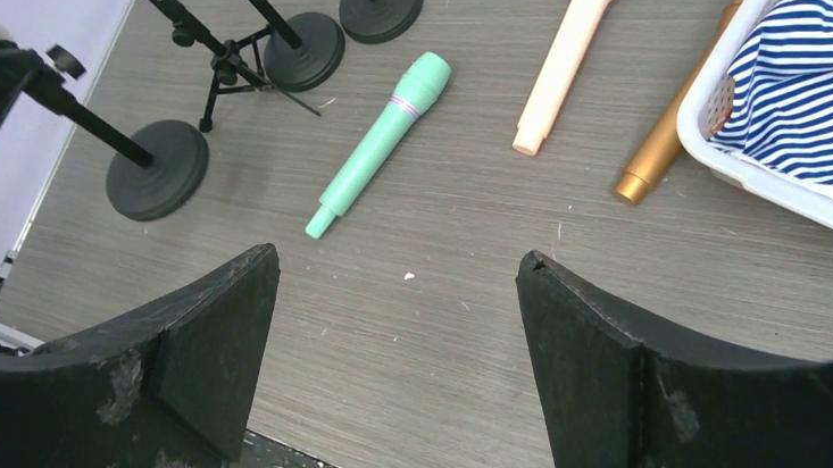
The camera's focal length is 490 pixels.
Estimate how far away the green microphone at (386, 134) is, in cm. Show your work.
True size ≈ 23.2 cm
Edge pixels: (314, 237), (440, 58)
Size in the image = √((440 - 314)² + (237 - 58)²) = 219 px
Distance from the camera = focal length · true size / size in the image = 490 · 23.2 / 219 = 51.9 cm
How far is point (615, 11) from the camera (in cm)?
51.1
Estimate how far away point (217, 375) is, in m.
0.105
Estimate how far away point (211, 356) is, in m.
0.102
